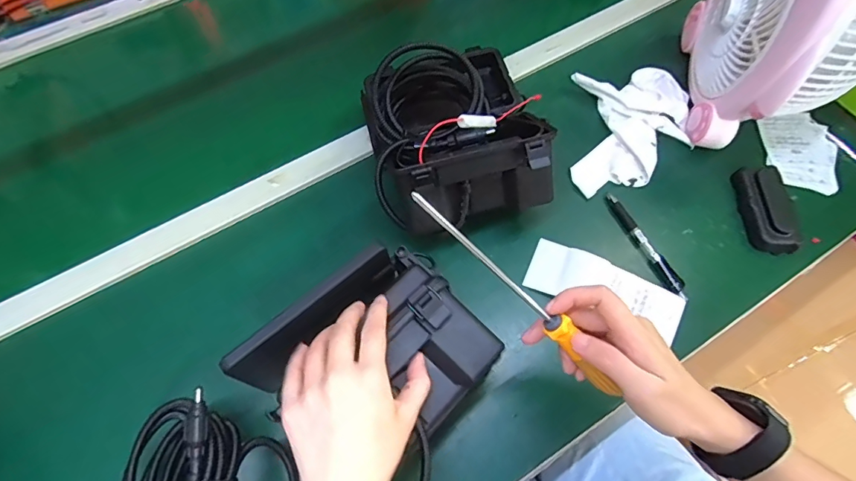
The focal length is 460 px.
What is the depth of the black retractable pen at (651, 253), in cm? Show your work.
Edge pixels: (605, 197), (687, 299)
Real size across the view ≈ 15.0 cm
Size in the image = √((687 - 605)² + (299 - 197)²) = 131 px
Depth = focal length × real size / size in the image = 460 × 15.0 / 131 = 52.7 cm
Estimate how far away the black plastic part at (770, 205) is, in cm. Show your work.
Edge pixels: (753, 167), (780, 254)
Real size across the view ≈ 10.3 cm
Size in the image = √((780 - 753)² + (254 - 167)²) = 91 px
Depth = focal length × real size / size in the image = 460 × 10.3 / 91 = 52.1 cm
